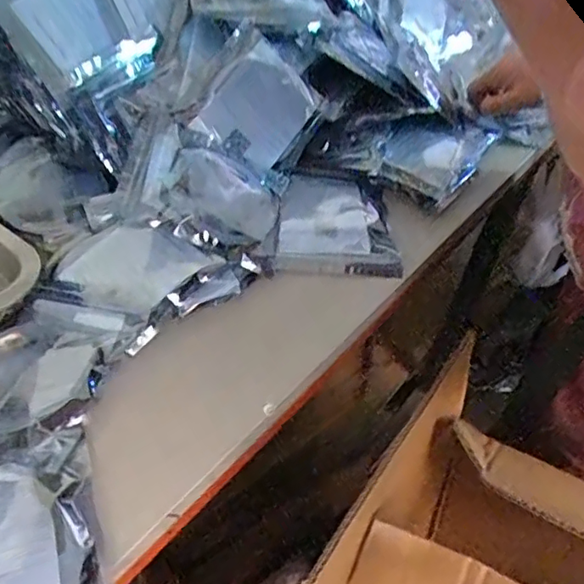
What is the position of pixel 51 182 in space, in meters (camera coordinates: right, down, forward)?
(-0.231, -0.105, 0.541)

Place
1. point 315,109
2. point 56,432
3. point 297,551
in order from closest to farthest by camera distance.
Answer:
point 56,432, point 315,109, point 297,551

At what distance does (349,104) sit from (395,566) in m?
0.451

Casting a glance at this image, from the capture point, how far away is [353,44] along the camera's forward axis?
0.620 meters

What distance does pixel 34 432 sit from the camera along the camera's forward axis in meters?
0.363

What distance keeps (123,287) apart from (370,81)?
0.365 meters

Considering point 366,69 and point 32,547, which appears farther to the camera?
point 366,69

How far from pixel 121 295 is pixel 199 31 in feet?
0.915

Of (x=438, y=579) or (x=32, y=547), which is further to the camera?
(x=438, y=579)

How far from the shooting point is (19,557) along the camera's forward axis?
31.4 centimetres

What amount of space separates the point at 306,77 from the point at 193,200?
21.1 centimetres

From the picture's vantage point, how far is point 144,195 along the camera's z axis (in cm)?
46.1

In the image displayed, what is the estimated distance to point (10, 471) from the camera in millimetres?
350

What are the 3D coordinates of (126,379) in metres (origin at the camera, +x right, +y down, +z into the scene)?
(-0.120, 0.063, 0.407)

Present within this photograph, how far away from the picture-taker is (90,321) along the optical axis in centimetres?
42.5

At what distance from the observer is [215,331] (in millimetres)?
464

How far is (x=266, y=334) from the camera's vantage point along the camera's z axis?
0.471 metres

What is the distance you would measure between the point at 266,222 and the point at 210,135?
9.8cm

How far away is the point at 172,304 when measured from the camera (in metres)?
0.449

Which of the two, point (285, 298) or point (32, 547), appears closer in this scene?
point (32, 547)

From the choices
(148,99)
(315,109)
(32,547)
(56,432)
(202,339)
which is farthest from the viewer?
(315,109)

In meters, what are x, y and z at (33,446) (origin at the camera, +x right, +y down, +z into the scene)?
(-0.164, 0.098, 0.357)

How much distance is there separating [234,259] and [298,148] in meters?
0.169
